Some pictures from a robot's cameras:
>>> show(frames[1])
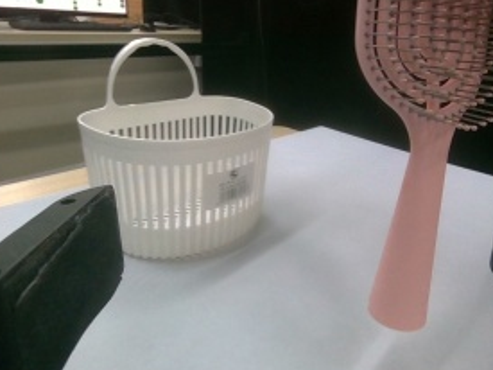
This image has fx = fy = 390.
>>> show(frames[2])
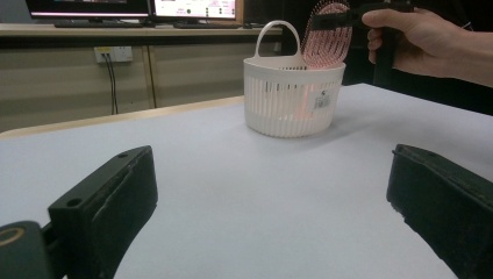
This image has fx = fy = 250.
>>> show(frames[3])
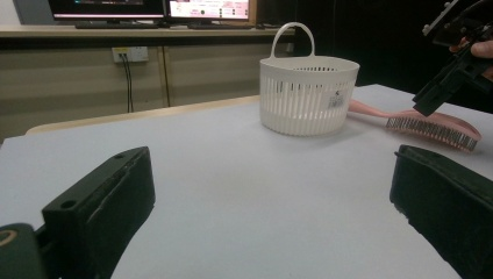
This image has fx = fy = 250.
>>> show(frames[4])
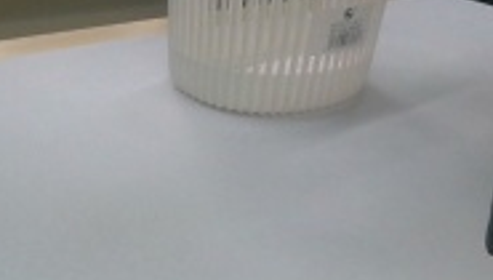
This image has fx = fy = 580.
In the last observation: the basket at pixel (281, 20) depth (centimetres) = 34.2
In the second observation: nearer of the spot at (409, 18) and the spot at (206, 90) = spot at (409, 18)
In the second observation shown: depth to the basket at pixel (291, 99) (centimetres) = 33.9
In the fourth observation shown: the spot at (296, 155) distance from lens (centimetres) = 33.8
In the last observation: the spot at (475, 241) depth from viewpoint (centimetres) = 28.5
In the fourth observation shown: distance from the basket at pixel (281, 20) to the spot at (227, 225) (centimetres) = 13.2
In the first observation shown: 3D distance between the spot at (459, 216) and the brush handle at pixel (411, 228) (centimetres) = 25.7
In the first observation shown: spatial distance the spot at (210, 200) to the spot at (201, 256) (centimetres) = 5.2
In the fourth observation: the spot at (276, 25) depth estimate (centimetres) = 34.4
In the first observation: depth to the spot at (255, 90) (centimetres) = 149.5
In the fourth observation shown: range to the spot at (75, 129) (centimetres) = 33.6
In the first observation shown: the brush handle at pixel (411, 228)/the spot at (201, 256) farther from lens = spot at (201, 256)
